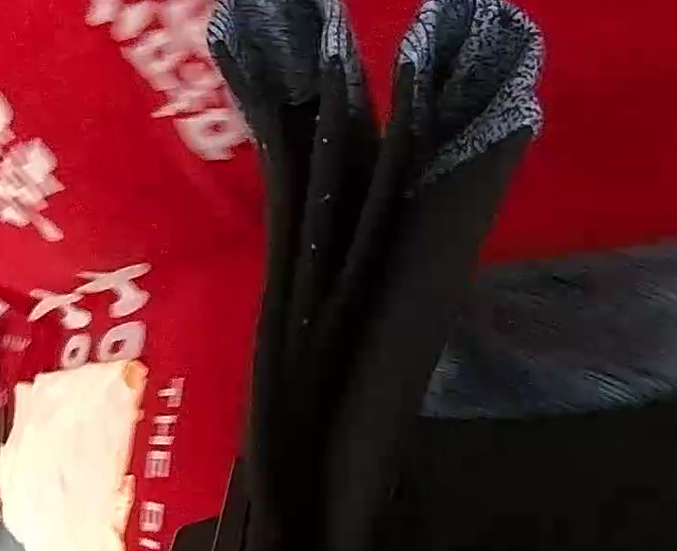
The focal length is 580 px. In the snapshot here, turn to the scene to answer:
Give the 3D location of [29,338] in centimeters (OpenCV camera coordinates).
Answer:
(-62.4, 11.9, 105.3)

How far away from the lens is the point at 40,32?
342mm

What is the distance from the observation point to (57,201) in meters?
0.540

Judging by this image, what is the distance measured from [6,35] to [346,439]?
421 mm

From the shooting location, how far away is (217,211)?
1.563 ft

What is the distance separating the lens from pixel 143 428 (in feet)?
1.884

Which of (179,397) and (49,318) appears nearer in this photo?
(179,397)

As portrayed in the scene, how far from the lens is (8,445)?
3.265 ft

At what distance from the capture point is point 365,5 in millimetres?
247

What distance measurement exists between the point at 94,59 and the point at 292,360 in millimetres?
351

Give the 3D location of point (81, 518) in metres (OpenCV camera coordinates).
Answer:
(-0.329, 0.308, 0.647)

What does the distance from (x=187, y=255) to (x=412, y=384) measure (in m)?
0.529

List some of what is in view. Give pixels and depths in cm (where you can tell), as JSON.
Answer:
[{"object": "beige cloth", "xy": [72, 470], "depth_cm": 69.7}, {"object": "pants", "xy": [350, 271]}]

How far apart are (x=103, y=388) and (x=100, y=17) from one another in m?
0.484

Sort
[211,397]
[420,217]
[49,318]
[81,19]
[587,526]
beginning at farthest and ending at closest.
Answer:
[49,318], [211,397], [81,19], [587,526], [420,217]

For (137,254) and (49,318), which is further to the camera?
(49,318)

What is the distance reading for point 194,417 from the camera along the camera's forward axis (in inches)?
20.29

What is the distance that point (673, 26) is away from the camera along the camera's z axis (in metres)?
0.204
